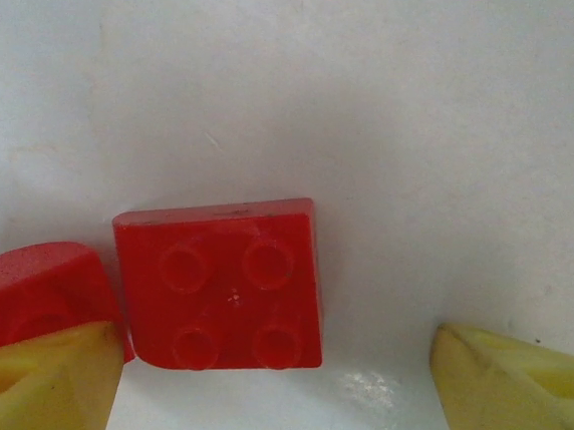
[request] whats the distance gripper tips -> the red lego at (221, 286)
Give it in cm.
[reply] 2.7
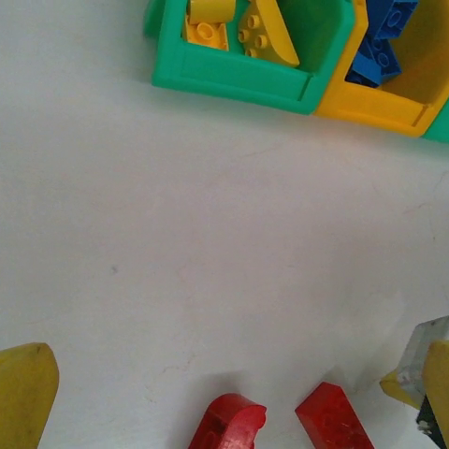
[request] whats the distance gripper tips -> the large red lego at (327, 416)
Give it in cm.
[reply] 18.7
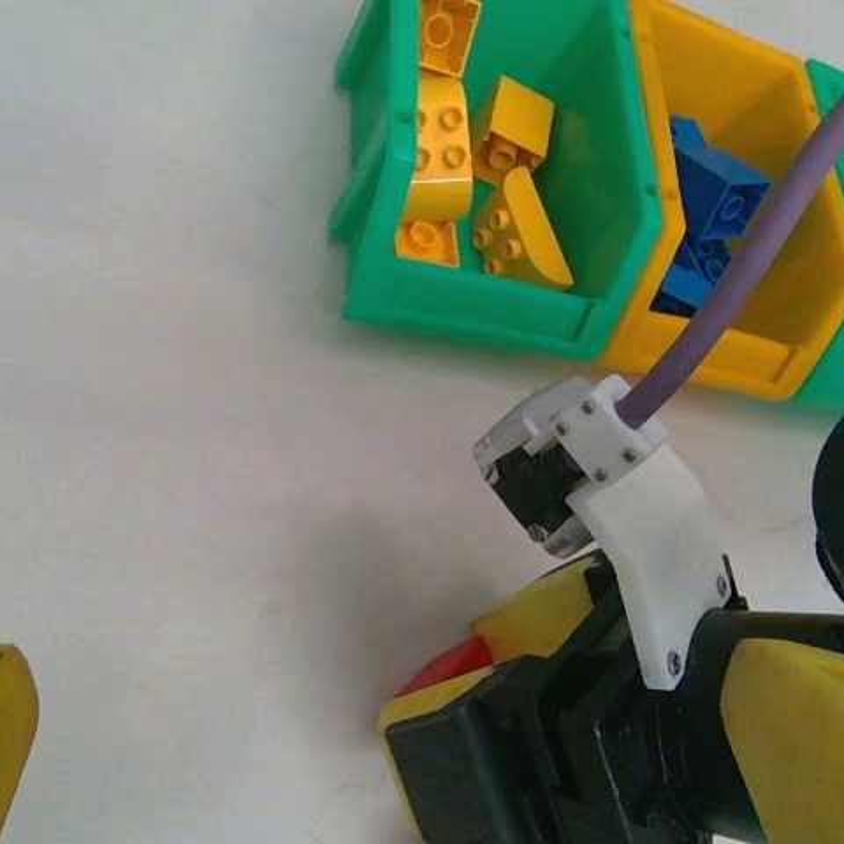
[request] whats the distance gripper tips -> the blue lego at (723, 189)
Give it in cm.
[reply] 33.2
